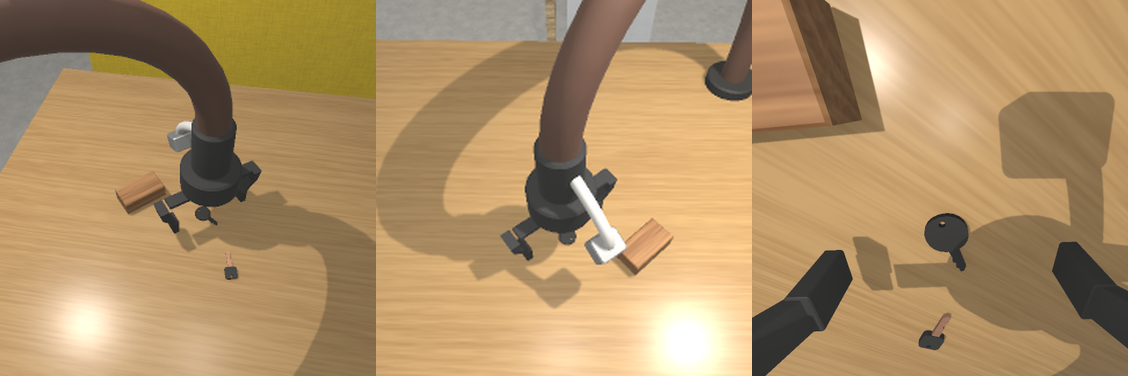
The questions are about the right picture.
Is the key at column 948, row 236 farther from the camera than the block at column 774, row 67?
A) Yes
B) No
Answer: A
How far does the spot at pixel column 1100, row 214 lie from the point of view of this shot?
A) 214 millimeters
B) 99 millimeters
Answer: B
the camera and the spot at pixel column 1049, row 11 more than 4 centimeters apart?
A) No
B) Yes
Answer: B
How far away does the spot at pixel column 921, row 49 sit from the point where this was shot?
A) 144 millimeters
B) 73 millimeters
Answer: B
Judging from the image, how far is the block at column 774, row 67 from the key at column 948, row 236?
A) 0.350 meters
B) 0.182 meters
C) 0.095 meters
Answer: C
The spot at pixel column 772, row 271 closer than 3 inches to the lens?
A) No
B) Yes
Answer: A
